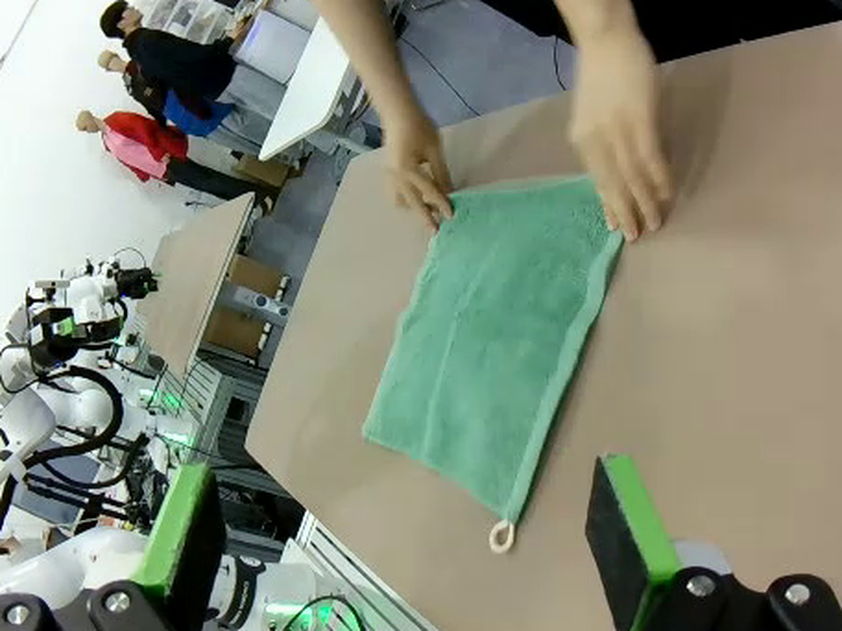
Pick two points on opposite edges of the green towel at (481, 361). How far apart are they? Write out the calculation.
True span ≈ 33.1 cm
Edges: (440, 472), (550, 182)
Span in the image = √((550 − 440)² + (472 − 182)²) = 310 px
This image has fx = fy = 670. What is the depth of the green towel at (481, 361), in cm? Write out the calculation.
Distance = focal length × true span / span in the image = 670 × 33.1 / 310 = 71.5 cm
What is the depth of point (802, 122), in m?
0.446
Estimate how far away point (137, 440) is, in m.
2.081
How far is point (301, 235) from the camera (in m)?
4.555
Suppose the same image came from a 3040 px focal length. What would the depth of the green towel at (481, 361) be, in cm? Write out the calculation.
Distance = focal length × true span / span in the image = 3040 × 33.1 / 310 = 324.6 cm
